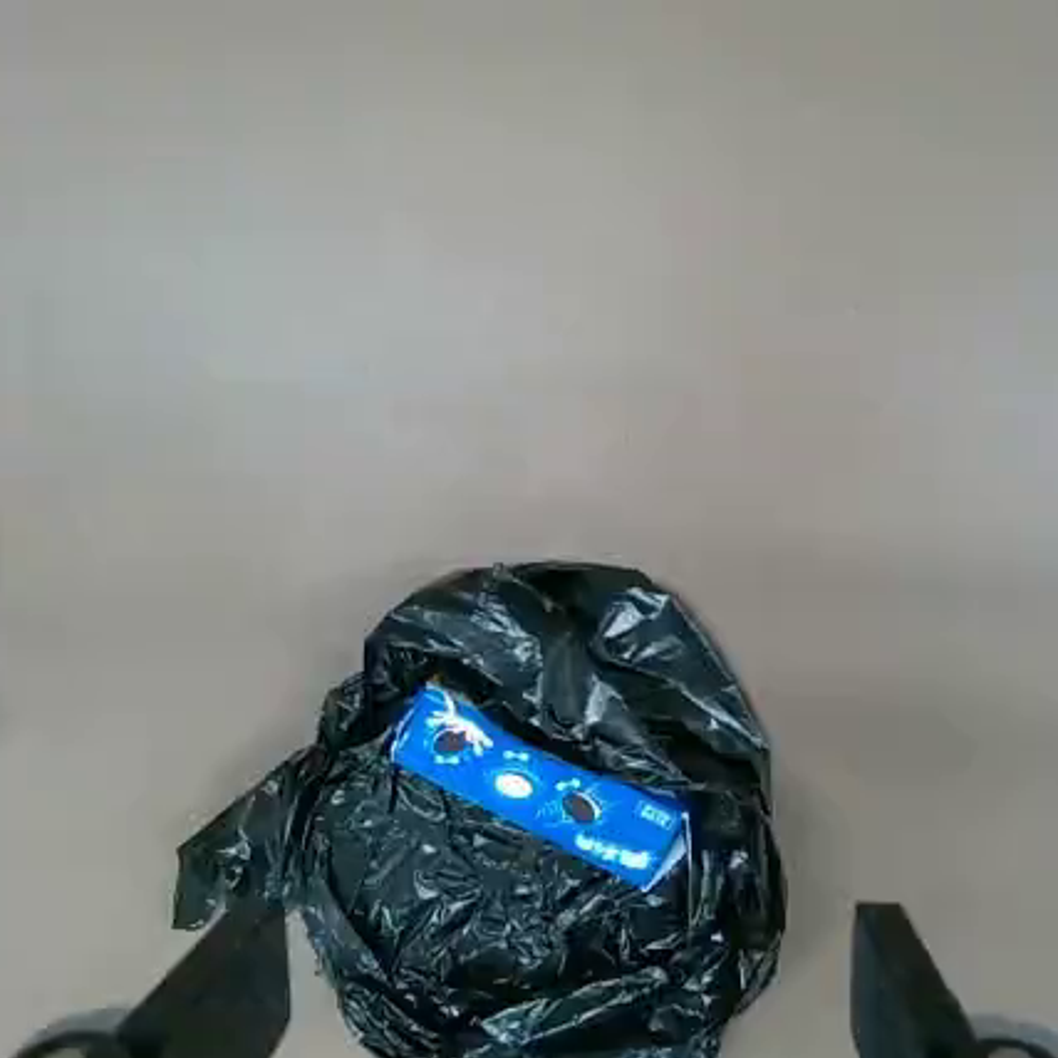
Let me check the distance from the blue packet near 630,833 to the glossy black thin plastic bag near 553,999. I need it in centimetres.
15.2
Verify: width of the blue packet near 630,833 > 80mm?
nope
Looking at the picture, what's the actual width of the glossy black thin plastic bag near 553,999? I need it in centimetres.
32.7
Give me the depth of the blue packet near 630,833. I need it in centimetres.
57.5
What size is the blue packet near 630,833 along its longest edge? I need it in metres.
0.185
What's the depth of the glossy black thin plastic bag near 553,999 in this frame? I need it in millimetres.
641
